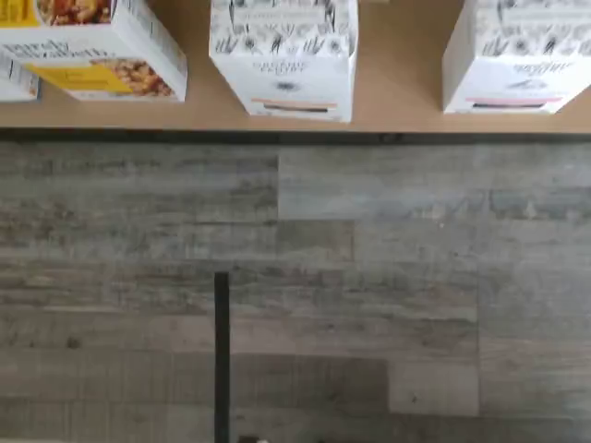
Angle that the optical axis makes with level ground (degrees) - 82°
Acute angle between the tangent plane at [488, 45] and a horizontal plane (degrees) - 9°
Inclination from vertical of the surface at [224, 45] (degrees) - 83°
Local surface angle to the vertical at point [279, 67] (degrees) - 4°
